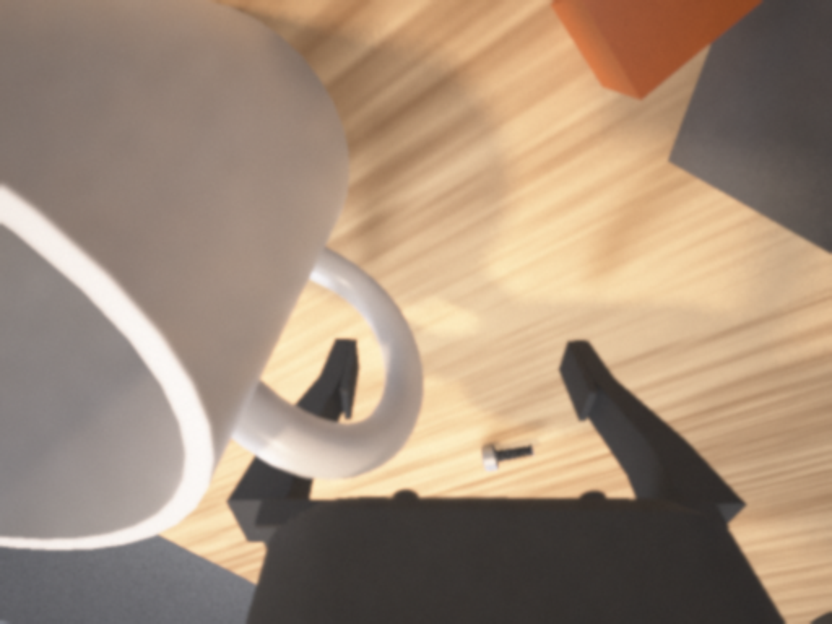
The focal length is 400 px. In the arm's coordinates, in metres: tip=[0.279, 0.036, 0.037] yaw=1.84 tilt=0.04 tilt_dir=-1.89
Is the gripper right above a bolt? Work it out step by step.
Bolt: pixel (502, 454)
Where the gripper would land: (457, 322)
Offset right in the picture ≈ 0.025 m
Offset up in the picture ≈ -0.070 m
Picture right, in the arm's axes = (cos(yaw), sin(yaw)) = (cos(1.84), sin(1.84)) = (-0.266, 0.964)
Picture up, in the arm's axes = (-sin(yaw), cos(yaw)) = (-0.964, -0.266)
Move = offset right × picture right + offset up × picture up = 0.025 × (-0.266, 0.964) + (-0.070) × (-0.964, -0.266) = (0.061, 0.043) m
New position = tip + move = (0.279, 0.036) + (0.061, 0.043) = (0.340, 0.079) m
Length of the move = √(0.061² + 0.043²) = 0.075 m
Lined up (within 0.02 m)? 0.075 ≥ 0.02, so no
